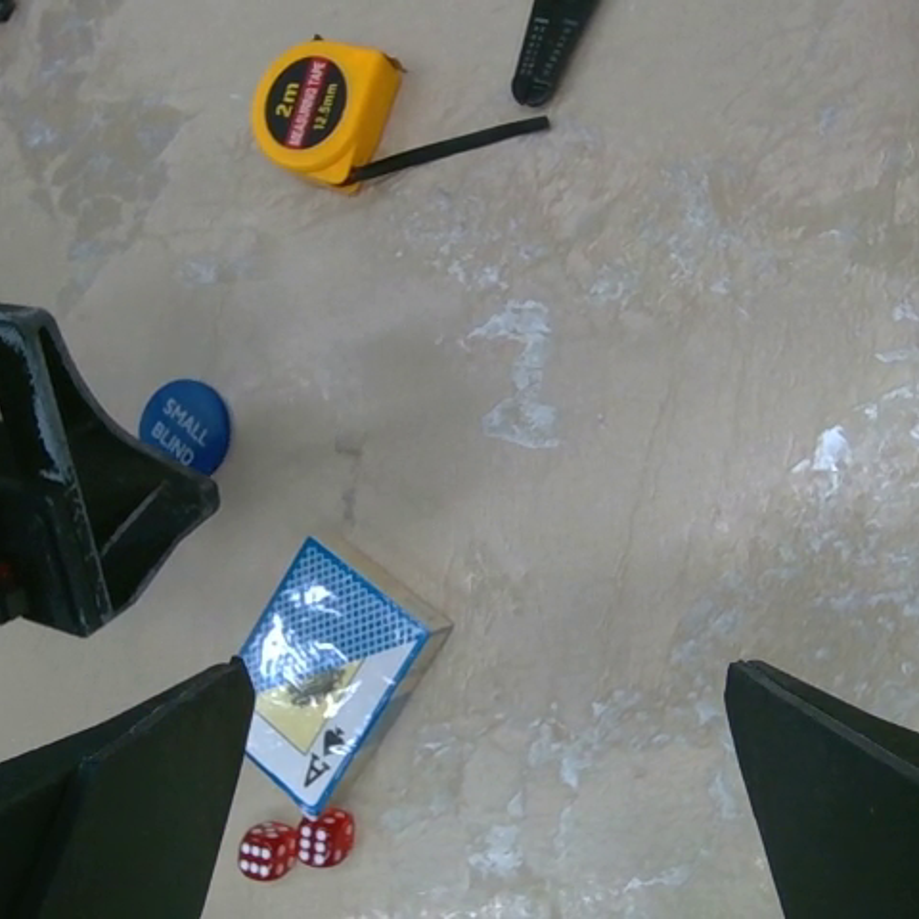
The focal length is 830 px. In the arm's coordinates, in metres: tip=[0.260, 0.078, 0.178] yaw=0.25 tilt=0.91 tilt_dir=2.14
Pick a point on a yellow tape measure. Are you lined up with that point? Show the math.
Yellow tape measure: at (326, 96)
Going straight down, the gripper lands at: (660, 616)
Offset right in the image ≈ -0.126 m
Offset up in the image ≈ 0.211 m
Image right, in the arm's axes = (cos(yaw), sin(yaw)) = (cos(0.25), sin(0.25)) = (0.969, 0.247)
Image up, in the arm's axes = (-sin(yaw), cos(yaw)) = (-0.247, 0.969)
Move = offset right × image right + offset up × image up = -0.126 × (0.969, 0.247) + 0.211 × (-0.247, 0.969) = (-0.174, 0.173) m
Target = tip + move = (0.260, 0.078) + (-0.174, 0.173) = (0.086, 0.251) m
Distance to move = √((-0.174)² + 0.173²) = 0.245 m
Lined up (within 0.02 m)? 0.245 ≥ 0.02, so no
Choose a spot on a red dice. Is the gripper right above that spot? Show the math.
Red dice: at (326, 837)
Going straight down, the gripper lands at: (660, 616)
Offset right in the image ≈ -0.130 m
Offset up in the image ≈ -0.088 m
Image right, in the arm's axes = (cos(yaw), sin(yaw)) = (cos(0.25), sin(0.25)) = (0.969, 0.247)
Image up, in the arm's axes = (-sin(yaw), cos(yaw)) = (-0.247, 0.969)
Move = offset right × image right + offset up × image up = -0.130 × (0.969, 0.247) + (-0.088) × (-0.247, 0.969) = (-0.104, -0.117) m
Target = tip + move = (0.260, 0.078) + (-0.104, -0.117) = (0.156, -0.039) m
Distance to move = √((-0.104)² + (-0.117)²) = 0.157 m
Lined up (within 0.02 m)? 0.157 ≥ 0.02, so no
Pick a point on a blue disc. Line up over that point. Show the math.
Blue disc: at (184, 429)
Going straight down, the gripper lands at: (660, 616)
Offset right in the image ≈ -0.211 m
Offset up in the image ≈ 0.080 m
Image right, in the arm's axes = (cos(yaw), sin(yaw)) = (cos(0.25), sin(0.25)) = (0.969, 0.247)
Image up, in the arm's axes = (-sin(yaw), cos(yaw)) = (-0.247, 0.969)
Move = offset right × image right + offset up × image up = -0.211 × (0.969, 0.247) + 0.080 × (-0.247, 0.969) = (-0.224, 0.025) m
Target = tip + move = (0.260, 0.078) + (-0.224, 0.025) = (0.036, 0.103) m
Distance to move = √((-0.224)² + 0.025²) = 0.225 m
Lined up before moving (within 0.02 m)? 0.225 ≥ 0.02, so no
